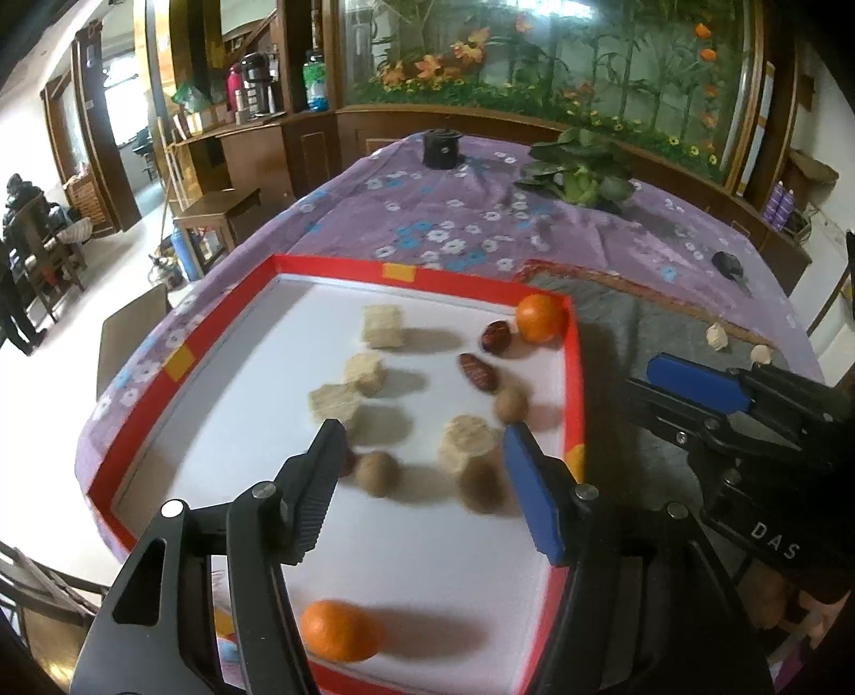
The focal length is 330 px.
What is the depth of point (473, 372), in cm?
19.6
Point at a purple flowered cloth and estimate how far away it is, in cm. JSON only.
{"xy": [464, 218], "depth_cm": 36.8}
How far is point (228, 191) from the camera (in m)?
1.22
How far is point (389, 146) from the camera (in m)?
0.55
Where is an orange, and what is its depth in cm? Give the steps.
Position in the image: (538, 315)
Endpoints: (534, 294), (546, 342)
Span in the image = sqrt((546 - 534)**2 + (342 - 294)**2) = 49 px
Actual span ~ 3.4 cm
Depth = focal length * actual span / span in the image = 330 * 3.4 / 49 = 22.9 cm
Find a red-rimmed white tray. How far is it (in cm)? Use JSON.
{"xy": [461, 592], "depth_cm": 12.1}
